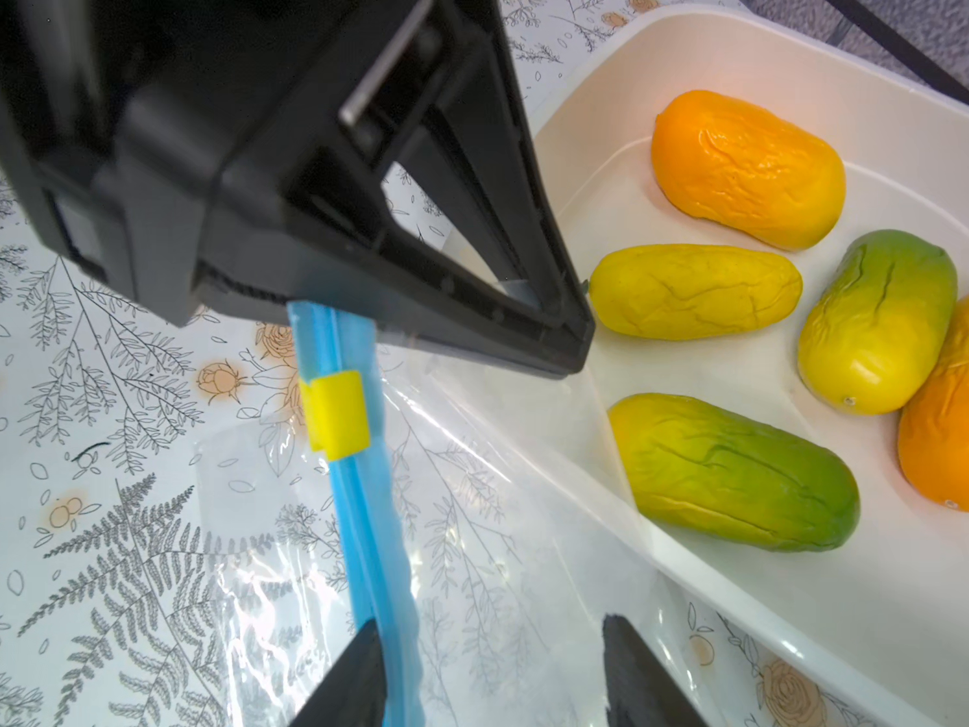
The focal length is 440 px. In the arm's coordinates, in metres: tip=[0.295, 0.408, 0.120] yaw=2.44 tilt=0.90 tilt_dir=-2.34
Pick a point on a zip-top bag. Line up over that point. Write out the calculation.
Zip-top bag: pixel (502, 504)
Spot straight below the gripper: (470, 624)
Error right in the image ≈ 0.014 m
Error up in the image ≈ 0.050 m
Image right, in the arm's axes = (cos(yaw), sin(yaw)) = (cos(2.44), sin(2.44)) = (-0.764, 0.645)
Image up, in the arm's axes = (-sin(yaw), cos(yaw)) = (-0.645, -0.764)
Move = error right × image right + error up × image up = 0.014 × (-0.764, 0.645) + 0.050 × (-0.645, -0.764) = (-0.043, -0.029) m
Target = tip + move = (0.295, 0.408) + (-0.043, -0.029) = (0.252, 0.379) m
Distance to move = √((-0.043)² + (-0.029)²) = 0.052 m
Already lined up (within 0.02 m)? 0.052 ≥ 0.02, so no
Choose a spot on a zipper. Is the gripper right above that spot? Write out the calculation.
Zipper: pixel (375, 539)
Spot straight below the gripper: (470, 624)
Error right in the image ≈ -0.025 m
Error up in the image ≈ 0.017 m
Image right, in the arm's axes = (cos(yaw), sin(yaw)) = (cos(2.44), sin(2.44)) = (-0.764, 0.645)
Image up, in the arm's axes = (-sin(yaw), cos(yaw)) = (-0.645, -0.764)
Move = error right × image right + error up × image up = -0.025 × (-0.764, 0.645) + 0.017 × (-0.645, -0.764) = (0.008, -0.029) m
Target = tip + move = (0.295, 0.408) + (0.008, -0.029) = (0.303, 0.379) m
Distance to move = √(0.008² + (-0.029)²) = 0.030 m
Lined up (within 0.02 m)? 0.030 ≥ 0.02, so no
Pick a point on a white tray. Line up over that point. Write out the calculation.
White tray: pixel (939, 646)
Spot straight below the gripper: (470, 624)
Error right in the image ≈ 0.218 m
Error up in the image ≈ -0.006 m
Image right, in the arm's axes = (cos(yaw), sin(yaw)) = (cos(2.44), sin(2.44)) = (-0.764, 0.645)
Image up, in the arm's axes = (-sin(yaw), cos(yaw)) = (-0.645, -0.764)
Move = error right × image right + error up × image up = 0.218 × (-0.764, 0.645) + (-0.006) × (-0.645, -0.764) = (-0.163, 0.145) m
Target = tip + move = (0.295, 0.408) + (-0.163, 0.145) = (0.132, 0.553) m
Distance to move = √((-0.163)² + 0.145²) = 0.218 m
Already lined up (within 0.02 m)? 0.218 ≥ 0.02, so no
